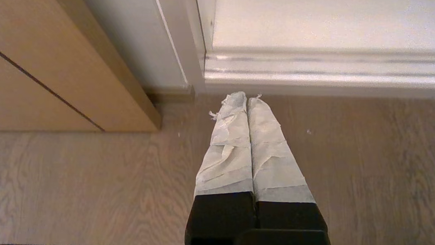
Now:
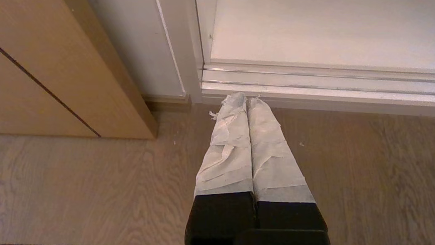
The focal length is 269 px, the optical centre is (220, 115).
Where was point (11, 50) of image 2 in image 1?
[3, 48]
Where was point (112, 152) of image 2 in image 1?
[116, 146]
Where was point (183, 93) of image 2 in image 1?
[185, 84]
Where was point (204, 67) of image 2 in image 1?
[206, 56]
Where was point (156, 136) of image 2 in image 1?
[159, 128]
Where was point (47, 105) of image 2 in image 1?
[47, 102]
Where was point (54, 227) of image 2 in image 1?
[63, 222]
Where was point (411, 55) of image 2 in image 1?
[423, 35]
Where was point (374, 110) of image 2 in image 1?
[384, 94]
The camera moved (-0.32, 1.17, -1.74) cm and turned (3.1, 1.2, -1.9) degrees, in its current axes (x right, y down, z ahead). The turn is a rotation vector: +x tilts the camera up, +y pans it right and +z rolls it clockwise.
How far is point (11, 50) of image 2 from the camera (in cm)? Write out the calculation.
Match in image 1: (3, 48)
Lens distortion: too large to triangulate
Estimated depth ≈ 40.6 cm
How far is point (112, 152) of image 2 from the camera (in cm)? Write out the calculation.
Match in image 1: (116, 146)
Lens distortion: small
Without the rotation = (116, 146) rotated by (-3.1, -1.2, 1.9) degrees = (107, 158)
Disparity in y = 158 - 152 = 6 px, too small to triangulate
Estimated depth ≈ 74.8 cm
